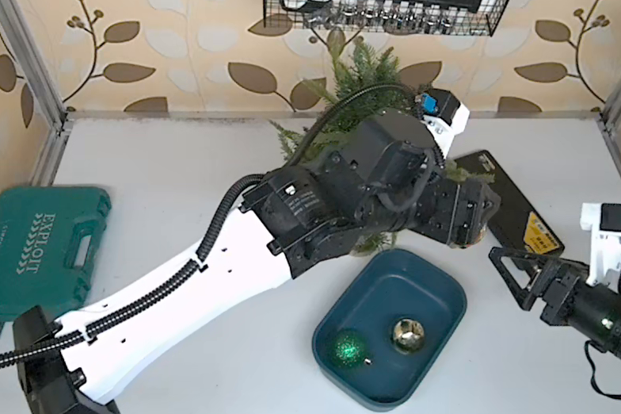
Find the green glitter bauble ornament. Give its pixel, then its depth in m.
(348, 349), 0.861 m
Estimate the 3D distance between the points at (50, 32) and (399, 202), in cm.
86.6
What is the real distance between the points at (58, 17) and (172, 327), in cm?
84.8
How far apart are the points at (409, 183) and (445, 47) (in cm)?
71.0
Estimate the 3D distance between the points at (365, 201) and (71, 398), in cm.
26.7
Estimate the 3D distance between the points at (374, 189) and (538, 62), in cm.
81.7
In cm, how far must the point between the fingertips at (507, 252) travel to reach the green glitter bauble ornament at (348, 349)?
28.7
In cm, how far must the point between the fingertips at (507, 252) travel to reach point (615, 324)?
14.7
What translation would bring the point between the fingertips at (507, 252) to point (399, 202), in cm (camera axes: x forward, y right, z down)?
-16.4, -15.9, -6.9
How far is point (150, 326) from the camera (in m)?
0.435
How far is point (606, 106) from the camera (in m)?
1.251
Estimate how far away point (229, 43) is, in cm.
112.8
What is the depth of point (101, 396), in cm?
42.8
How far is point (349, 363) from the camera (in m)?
0.862
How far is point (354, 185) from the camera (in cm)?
49.6
